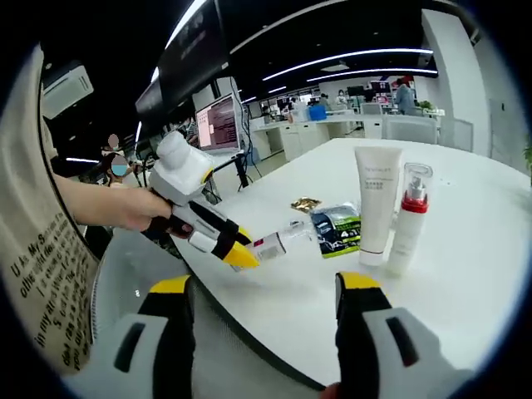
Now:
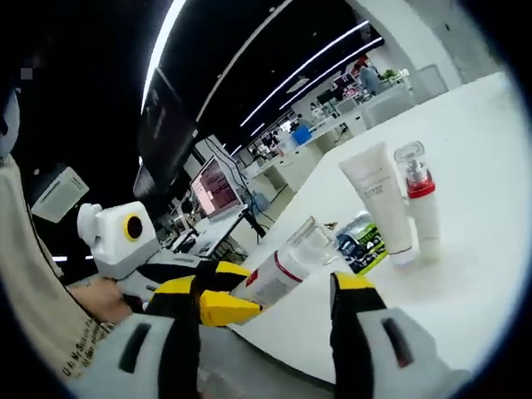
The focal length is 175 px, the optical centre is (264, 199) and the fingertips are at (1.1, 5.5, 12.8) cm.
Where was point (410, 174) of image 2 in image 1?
[410, 188]
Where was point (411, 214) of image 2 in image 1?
[395, 225]
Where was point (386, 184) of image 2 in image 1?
[388, 184]
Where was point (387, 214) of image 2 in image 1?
[377, 210]
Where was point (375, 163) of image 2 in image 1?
[386, 162]
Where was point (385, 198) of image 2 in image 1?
[381, 195]
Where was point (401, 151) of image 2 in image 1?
[411, 166]
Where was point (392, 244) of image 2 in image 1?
[368, 241]
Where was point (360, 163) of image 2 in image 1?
[373, 155]
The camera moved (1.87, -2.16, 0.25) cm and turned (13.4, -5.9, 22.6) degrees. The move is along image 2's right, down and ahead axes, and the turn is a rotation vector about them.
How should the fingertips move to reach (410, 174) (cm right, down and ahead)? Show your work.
Same point in image 1: (410, 188)
Lens distortion: large, but it mostly cancels out here
Without the rotation = (410, 188) rotated by (-13.4, 5.9, -22.6) degrees = (430, 166)
Disparity in x = 430 − 410 = 20 px
Pixels from centre = 430 − 264 = 166 px
Depth = (focal length × move right − pixels from centre × move ahead) ÷ disparity = (175 × 1.87 − 166 × 0.25) ÷ 20 = (327.25 − 41.5) ÷ 20 = 285.75 ÷ 20 = 14.3 cm
Right of the camera ≈ 16.3 cm
Down from the camera ≈ -2.7 cm
Offset = (right, down, depth) − fingertips = (16.3, -2.7, 14.3) − (1.1, 5.5, 12.8) = (15.2, -8.2, 1.5) cm
Would the fingertips close on that exact spot? no
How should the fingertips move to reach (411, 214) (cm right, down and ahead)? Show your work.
Same point in image 1: (395, 225)
Lens distortion: too large to triangulate
Depth by eye ≈ 15.1 cm
Right of the camera ≈ 17.4 cm
Down from the camera ≈ 1.8 cm
Offset = (right, down, depth) − fingertips = (17.4, 1.8, 15.1) − (1.1, 5.5, 12.8) = (16.3, -3.7, 2.3) cm
Would the fingertips close on that exact spot? no
